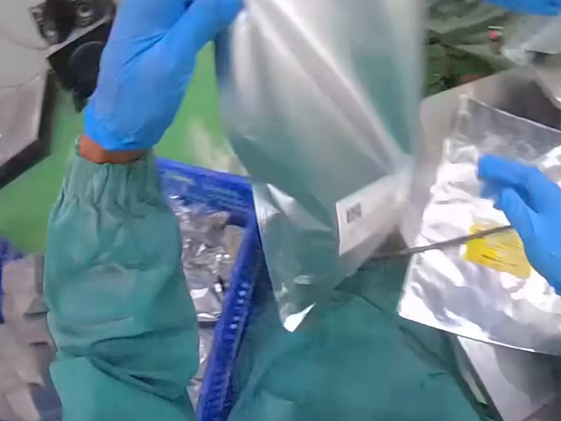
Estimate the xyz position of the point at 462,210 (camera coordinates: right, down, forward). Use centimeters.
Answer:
(24.1, 0.1, 46.1)

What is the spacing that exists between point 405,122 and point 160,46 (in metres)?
0.180

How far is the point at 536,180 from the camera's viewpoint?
28.7 cm

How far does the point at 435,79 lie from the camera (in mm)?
933

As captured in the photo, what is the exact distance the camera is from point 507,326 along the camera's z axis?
38.6cm

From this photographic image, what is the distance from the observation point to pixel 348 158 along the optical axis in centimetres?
25.6

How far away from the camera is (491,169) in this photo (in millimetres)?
324

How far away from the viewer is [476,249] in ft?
1.456

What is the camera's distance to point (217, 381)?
58.6 cm

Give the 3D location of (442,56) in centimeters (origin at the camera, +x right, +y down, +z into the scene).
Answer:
(40.5, -40.8, 86.3)

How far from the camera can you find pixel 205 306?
758 millimetres

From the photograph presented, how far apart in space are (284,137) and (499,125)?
0.405 meters

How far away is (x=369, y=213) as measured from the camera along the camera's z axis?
11.56 inches

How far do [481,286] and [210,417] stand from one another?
498mm

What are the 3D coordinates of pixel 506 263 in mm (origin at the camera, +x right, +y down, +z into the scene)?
(292, 74, 430)
